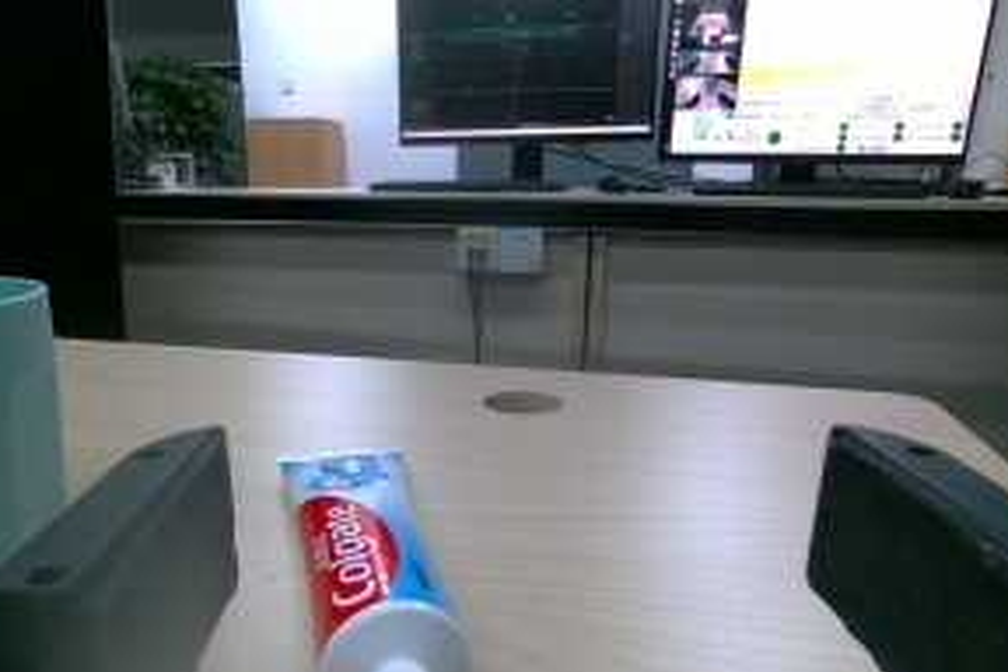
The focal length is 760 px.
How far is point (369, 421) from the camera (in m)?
0.433
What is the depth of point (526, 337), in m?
1.553
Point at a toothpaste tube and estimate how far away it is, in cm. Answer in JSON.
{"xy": [390, 635], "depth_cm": 18.1}
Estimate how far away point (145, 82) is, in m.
2.050
